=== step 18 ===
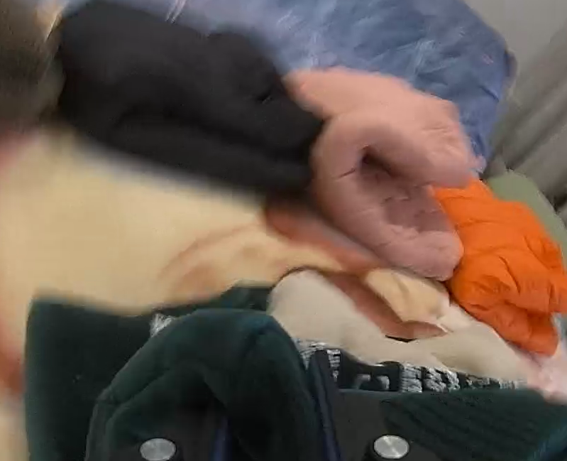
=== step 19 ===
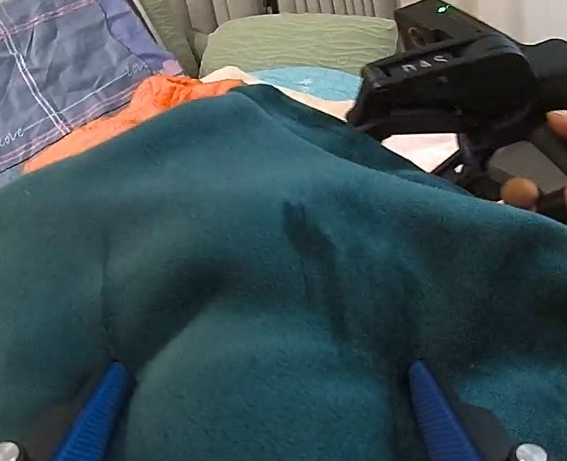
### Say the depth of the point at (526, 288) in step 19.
~0.113 m

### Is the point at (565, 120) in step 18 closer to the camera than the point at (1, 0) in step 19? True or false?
false

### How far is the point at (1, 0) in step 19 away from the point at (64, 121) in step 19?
~0.519 m

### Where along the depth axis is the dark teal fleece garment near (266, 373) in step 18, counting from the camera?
~0.089 m

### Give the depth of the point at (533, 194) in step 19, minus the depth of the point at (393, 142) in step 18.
-0.224 m

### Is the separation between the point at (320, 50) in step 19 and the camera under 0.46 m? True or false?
false

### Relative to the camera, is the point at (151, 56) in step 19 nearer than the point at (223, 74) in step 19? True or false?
false

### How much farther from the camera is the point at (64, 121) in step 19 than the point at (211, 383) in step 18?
0.798 m

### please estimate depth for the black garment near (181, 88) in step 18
~0.300 m

